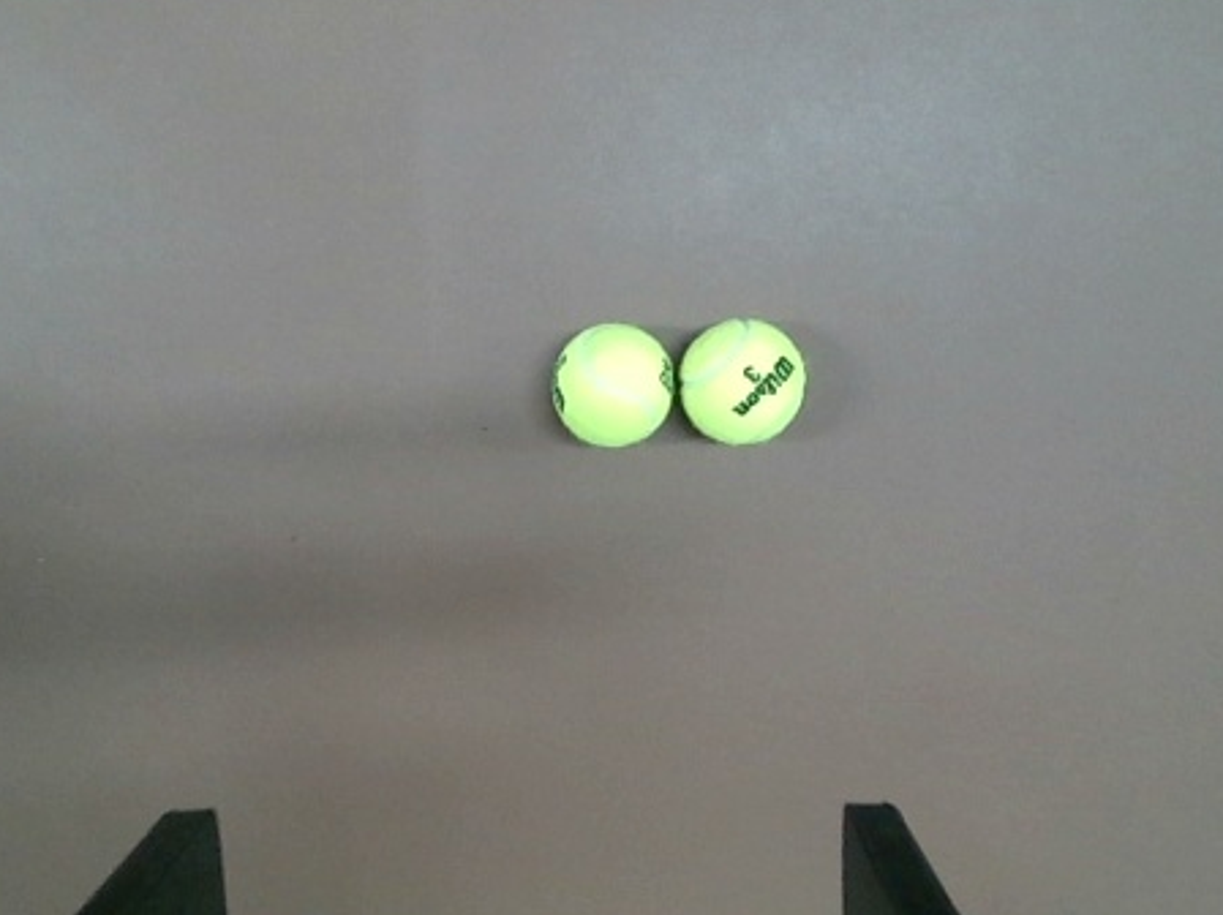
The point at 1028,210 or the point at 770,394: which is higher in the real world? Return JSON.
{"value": "point at 770,394"}
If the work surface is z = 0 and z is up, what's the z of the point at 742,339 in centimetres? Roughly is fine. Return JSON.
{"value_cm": 5}
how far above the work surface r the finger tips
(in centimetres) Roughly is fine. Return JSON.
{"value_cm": 46}
